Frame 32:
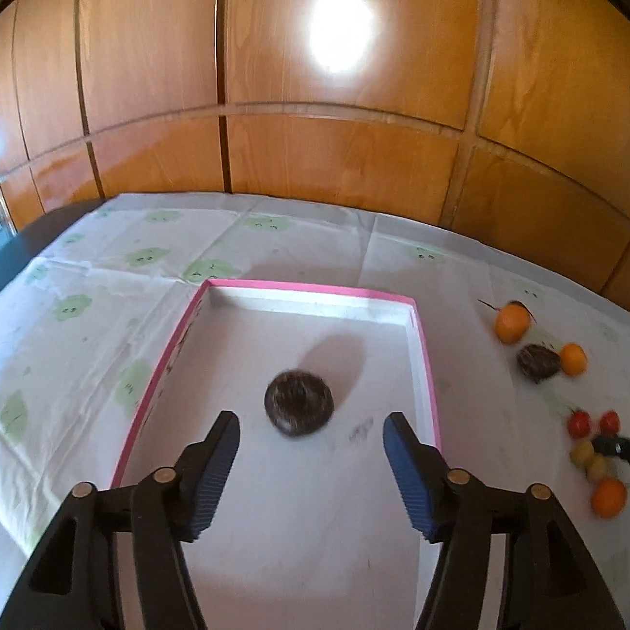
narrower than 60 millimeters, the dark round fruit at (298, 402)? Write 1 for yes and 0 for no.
1
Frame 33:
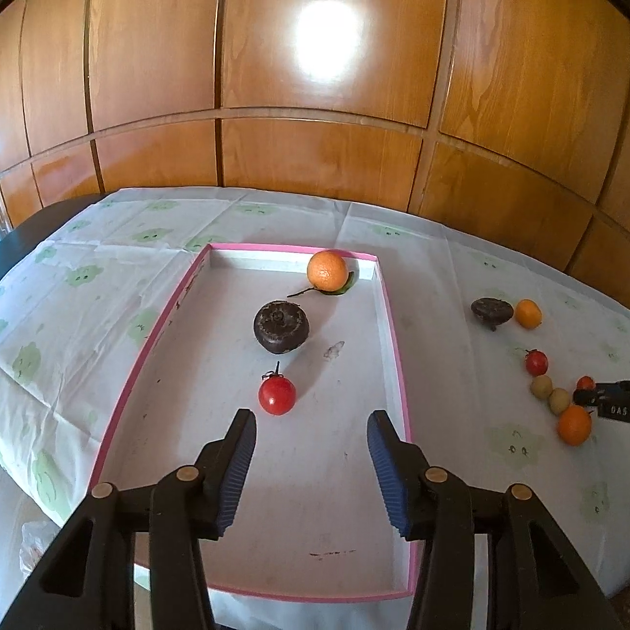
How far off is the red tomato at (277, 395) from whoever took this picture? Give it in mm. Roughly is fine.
188 millimeters
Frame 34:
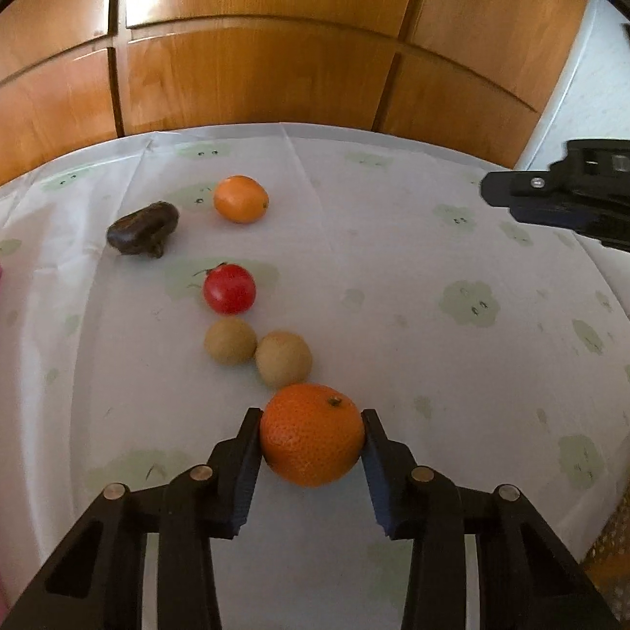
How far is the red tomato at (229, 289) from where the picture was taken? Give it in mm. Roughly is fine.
144 millimeters
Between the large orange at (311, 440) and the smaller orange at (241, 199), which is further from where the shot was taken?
the smaller orange
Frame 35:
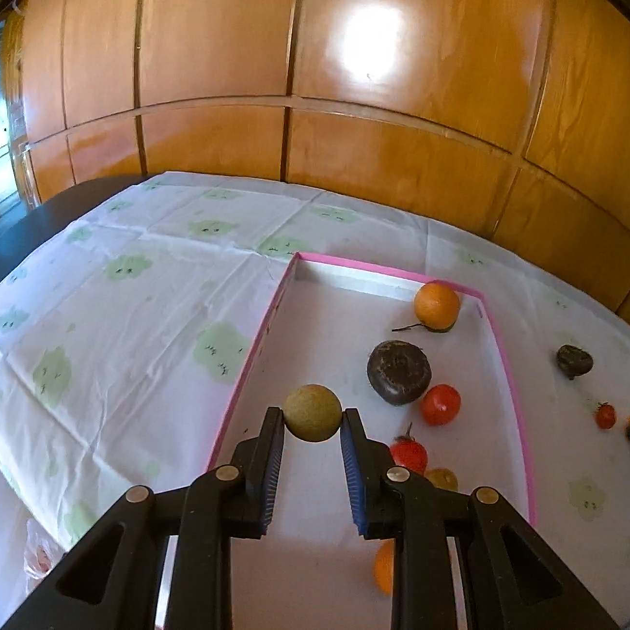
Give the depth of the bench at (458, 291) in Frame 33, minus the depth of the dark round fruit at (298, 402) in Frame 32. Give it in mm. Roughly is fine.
152 millimeters
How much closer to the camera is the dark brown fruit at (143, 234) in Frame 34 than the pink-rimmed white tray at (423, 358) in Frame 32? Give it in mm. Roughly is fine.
53 millimeters
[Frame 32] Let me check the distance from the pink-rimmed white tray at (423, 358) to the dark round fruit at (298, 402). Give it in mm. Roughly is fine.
94 millimeters
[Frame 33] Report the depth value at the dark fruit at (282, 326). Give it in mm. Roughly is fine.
228 millimeters
